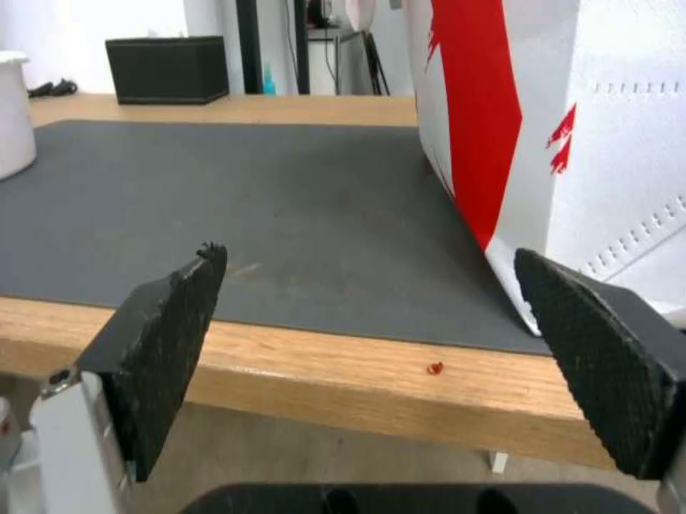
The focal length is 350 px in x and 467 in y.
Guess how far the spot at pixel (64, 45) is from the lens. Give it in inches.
Approximately 33.8 in
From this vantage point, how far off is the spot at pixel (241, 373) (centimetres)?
Approximately 18.0 cm
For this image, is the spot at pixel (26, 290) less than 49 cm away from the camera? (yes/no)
Yes
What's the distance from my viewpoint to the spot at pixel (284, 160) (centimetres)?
Approximately 43.3 cm
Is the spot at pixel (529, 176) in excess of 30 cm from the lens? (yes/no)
No
